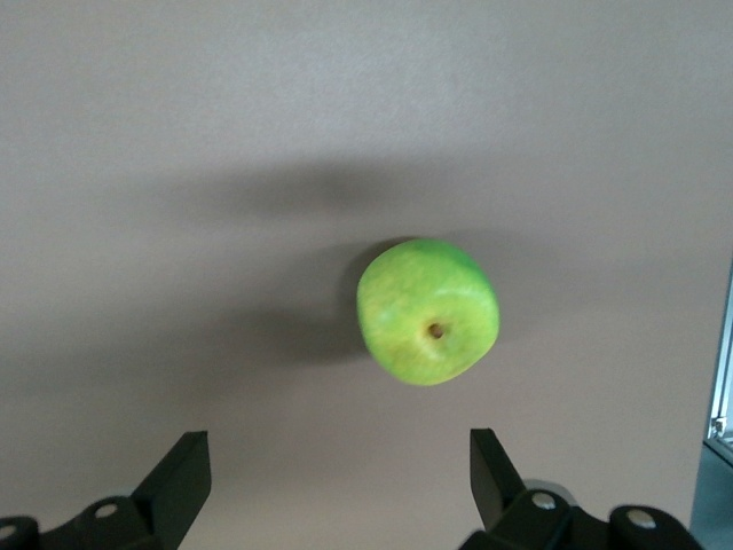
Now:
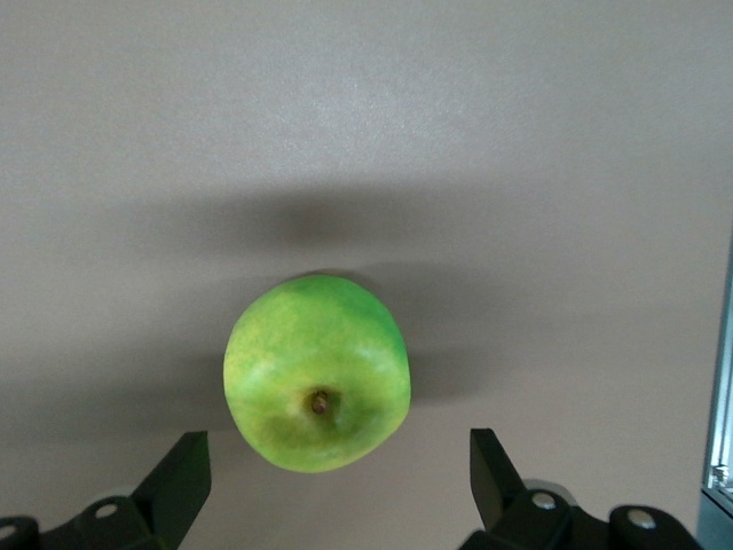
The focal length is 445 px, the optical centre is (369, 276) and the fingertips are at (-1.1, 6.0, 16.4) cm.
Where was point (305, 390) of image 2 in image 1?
[428, 321]
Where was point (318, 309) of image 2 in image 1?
[438, 262]
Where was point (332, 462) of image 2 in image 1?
[444, 375]
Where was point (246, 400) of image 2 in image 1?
[387, 329]
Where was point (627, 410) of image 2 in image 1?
[653, 344]
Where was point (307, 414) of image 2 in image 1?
[428, 339]
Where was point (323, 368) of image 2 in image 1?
[444, 304]
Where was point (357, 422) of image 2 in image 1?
[465, 344]
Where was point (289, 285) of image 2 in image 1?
[407, 246]
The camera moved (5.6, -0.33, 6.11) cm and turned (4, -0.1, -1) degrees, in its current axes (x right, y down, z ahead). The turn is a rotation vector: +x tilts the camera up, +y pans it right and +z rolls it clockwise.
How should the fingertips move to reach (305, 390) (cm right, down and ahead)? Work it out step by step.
Same point in image 1: (428, 321)
Lens distortion: small
Corrected for the turn = (428, 321) rotated by (-4, 0.1, 1) degrees = (428, 354)
Parallax in x = 428 - 305 = 123 px
Pixels from centre = 428 - 369 = 59 px
Depth = (focal length * move right - pixels from centre * move ahead) / parallax = (445 * 5.6 - 59 * 6.11) / 123 = (2492 - 360.49) / 123 = 2131.51 / 123 = 17.3 cm
Right of the camera = (x - centre x) * depth / focal length = (305 - 369) * 17.3 / 445 = -2.5 cm
Down from the camera = (y - centre y) * depth / focal length = (390 - 276) * 17.3 / 445 = 4.4 cm
Offset = (right, down, depth) - fingertips = (-2.5, 4.4, 17.3) - (-1.1, 6.0, 16.4) = (-1.4, -1.6, 0.9) cm
If I closed now, would that point be between the fingertips? maybe
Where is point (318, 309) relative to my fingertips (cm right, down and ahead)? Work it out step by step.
Same point in image 1: (438, 262)
Lens distortion: small
Corrected for the turn = (438, 262) rotated by (-4, 0.1, 1) degrees = (439, 294)
Parallax in x = 439 - 318 = 121 px
Pixels from centre = 439 - 369 = 70 px
Depth = (focal length * move right - pixels from centre * move ahead) / parallax = (445 * 5.6 - 70 * 6.11) / 121 = (2492 - 427.7) / 121 = 2064.3 / 121 = 17.1 cm
Right of the camera = (x - centre x) * depth / focal length = (318 - 369) * 17.1 / 445 = -2.0 cm
Down from the camera = (y - centre y) * depth / focal length = (309 - 276) * 17.1 / 445 = 1.3 cm
Offset = (right, down, depth) - fingertips = (-2.0, 1.3, 17.1) - (-1.1, 6.0, 16.4) = (-0.9, -4.7, 0.7) cm
If I closed now, would that point be between the fingertips? no
